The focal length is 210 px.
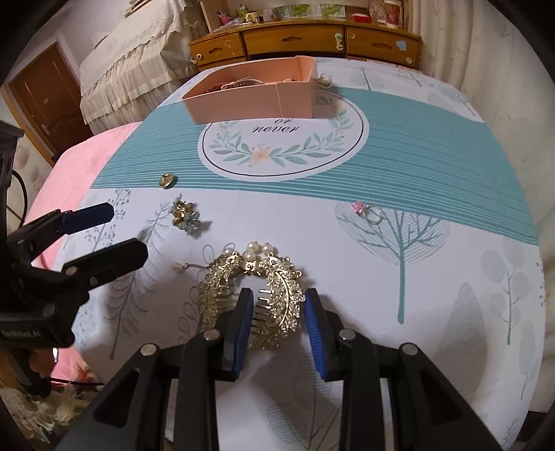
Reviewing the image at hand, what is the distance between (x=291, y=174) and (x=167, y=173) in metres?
0.147

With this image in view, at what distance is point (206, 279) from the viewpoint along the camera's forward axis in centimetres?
14.5

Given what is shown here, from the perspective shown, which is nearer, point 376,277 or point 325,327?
point 325,327

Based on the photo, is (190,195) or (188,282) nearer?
(188,282)

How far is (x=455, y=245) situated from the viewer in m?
0.125

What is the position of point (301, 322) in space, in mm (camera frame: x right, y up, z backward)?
(14, -51, -122)

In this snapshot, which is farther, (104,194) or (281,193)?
(104,194)

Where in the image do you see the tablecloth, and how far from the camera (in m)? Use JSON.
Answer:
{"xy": [434, 278], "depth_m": 0.119}

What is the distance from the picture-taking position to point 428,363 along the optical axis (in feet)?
0.170

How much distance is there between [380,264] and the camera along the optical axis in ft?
0.431

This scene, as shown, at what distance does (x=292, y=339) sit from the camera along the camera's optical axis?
0.392 ft

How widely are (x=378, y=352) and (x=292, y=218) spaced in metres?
0.112

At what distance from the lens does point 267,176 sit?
0.182 meters

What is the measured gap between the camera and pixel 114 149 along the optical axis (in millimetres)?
571

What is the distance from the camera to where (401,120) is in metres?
0.200

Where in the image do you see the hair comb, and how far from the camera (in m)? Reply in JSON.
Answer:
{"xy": [278, 305], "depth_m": 0.123}

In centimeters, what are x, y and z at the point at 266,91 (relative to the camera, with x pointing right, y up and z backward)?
(-1.3, 16.5, -19.5)

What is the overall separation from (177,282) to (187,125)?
23.9cm

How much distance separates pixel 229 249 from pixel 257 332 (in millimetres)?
64
